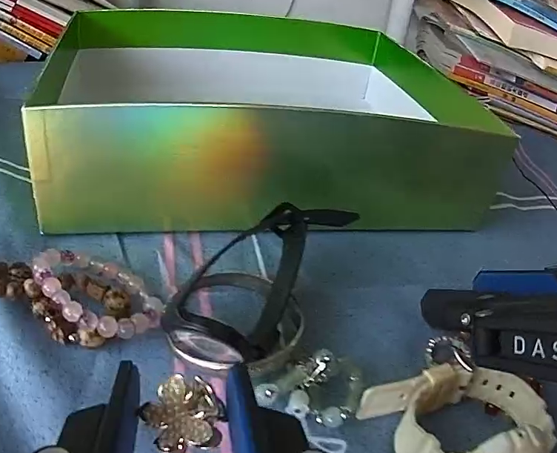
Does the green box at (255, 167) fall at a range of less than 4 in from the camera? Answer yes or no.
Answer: No
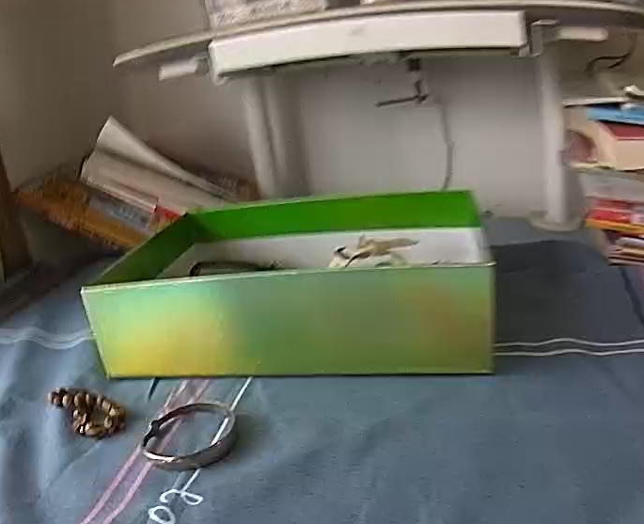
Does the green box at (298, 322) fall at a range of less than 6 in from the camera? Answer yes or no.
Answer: No
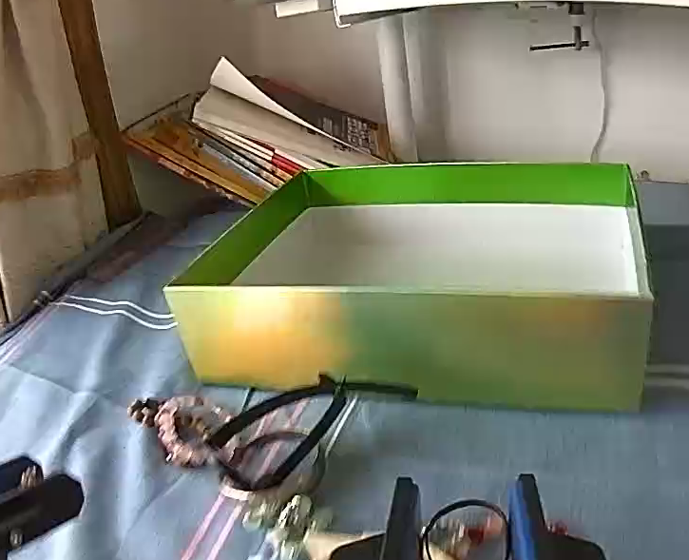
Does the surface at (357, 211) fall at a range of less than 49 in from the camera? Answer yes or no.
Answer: Yes
